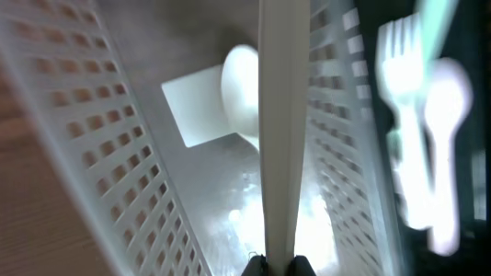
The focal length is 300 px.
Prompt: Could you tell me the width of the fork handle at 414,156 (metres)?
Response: 0.021m.

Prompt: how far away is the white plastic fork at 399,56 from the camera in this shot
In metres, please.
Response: 0.199m.

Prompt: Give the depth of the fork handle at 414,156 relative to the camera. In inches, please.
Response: 8.8in.

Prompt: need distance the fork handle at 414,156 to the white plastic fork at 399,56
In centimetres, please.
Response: 7.4cm.

